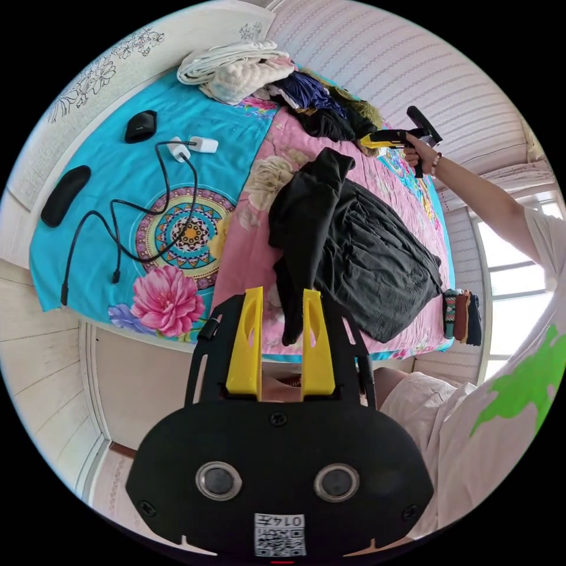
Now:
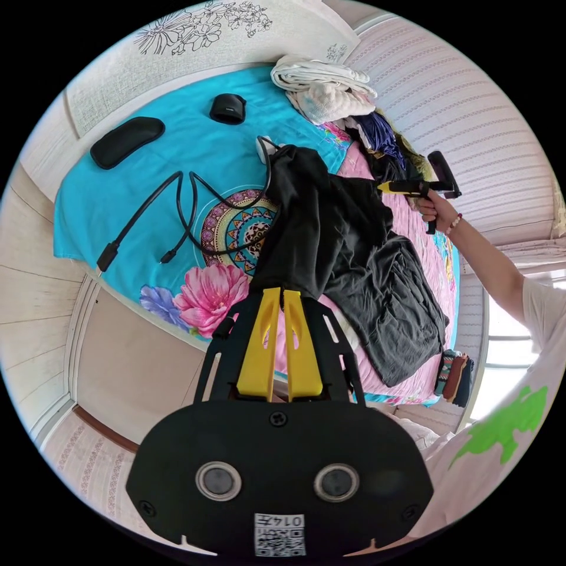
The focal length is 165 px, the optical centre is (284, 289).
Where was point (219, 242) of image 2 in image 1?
[151, 249]
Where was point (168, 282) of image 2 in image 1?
[123, 297]
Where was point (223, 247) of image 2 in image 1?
[155, 252]
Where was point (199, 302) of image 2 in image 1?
[150, 306]
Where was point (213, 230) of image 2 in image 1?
[144, 241]
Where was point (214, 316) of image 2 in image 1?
[166, 315]
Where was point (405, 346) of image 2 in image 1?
[390, 296]
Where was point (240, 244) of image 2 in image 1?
[169, 243]
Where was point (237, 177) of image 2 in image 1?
[157, 185]
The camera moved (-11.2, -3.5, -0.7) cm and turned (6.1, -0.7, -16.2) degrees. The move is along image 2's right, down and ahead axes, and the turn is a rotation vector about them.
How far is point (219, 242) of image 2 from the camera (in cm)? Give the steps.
Match in image 1: (151, 249)
Lens distortion: too large to triangulate
Depth by eye ≈ 27.7 cm
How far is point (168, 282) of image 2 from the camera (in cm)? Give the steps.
Match in image 1: (123, 297)
Lens distortion: too large to triangulate
Depth by eye ≈ 24.4 cm
